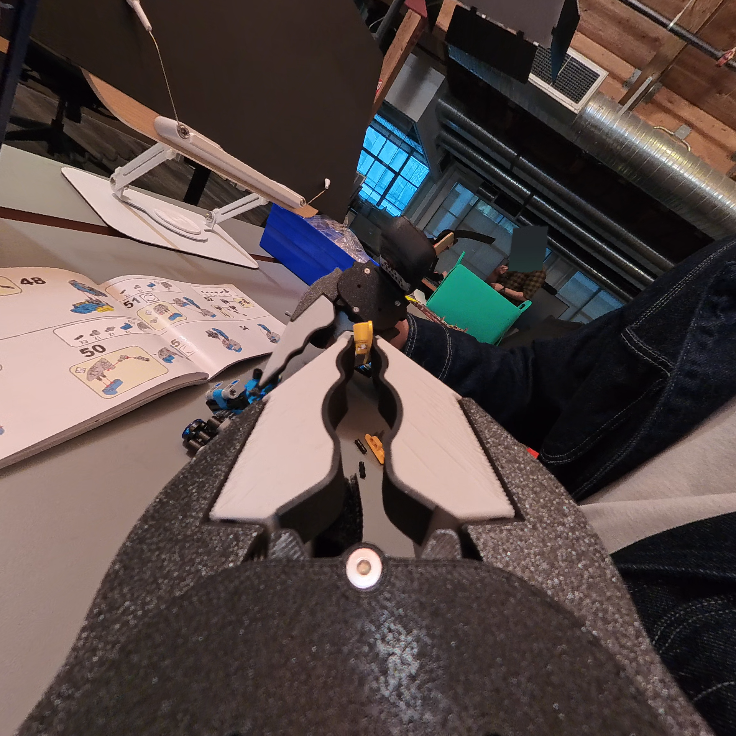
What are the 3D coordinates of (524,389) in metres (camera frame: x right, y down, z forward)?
(0.185, 0.026, 0.365)

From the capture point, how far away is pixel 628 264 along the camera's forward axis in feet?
14.860

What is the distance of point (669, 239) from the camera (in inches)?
152.30

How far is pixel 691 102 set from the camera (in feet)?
9.417

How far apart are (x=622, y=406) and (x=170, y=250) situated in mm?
539

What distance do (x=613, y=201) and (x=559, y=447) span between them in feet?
17.500

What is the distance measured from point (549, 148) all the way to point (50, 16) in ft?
18.449

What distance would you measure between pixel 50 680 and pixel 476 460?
6.45 inches

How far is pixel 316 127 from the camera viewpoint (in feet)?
1.548

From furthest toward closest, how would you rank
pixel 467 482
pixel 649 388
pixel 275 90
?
pixel 275 90 → pixel 649 388 → pixel 467 482

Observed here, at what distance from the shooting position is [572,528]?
0.062 metres

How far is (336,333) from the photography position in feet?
1.005

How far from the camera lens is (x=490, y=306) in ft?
4.796

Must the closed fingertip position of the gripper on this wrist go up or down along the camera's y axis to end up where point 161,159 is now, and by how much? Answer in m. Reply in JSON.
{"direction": "up", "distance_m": 0.230}

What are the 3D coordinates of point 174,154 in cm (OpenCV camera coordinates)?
(-22.2, -24.4, 35.4)

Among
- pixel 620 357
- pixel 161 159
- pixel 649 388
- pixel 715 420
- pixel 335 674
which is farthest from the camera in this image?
pixel 161 159

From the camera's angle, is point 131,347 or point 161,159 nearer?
point 131,347

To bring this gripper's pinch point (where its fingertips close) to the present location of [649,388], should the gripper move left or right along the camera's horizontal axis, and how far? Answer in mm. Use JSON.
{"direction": "right", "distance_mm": 247}

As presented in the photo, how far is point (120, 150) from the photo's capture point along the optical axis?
2.436 m

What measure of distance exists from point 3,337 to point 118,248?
0.206 metres

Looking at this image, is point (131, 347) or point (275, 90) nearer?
point (131, 347)

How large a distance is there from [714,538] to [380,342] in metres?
0.246

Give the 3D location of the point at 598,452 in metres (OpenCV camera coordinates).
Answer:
(0.217, 0.079, 0.290)

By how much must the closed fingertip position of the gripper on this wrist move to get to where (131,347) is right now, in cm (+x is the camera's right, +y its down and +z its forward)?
(-16.2, 0.1, 5.9)

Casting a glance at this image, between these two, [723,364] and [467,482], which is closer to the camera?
[467,482]

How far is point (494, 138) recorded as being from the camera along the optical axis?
4.694 metres

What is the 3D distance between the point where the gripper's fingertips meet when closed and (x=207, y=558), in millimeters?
112
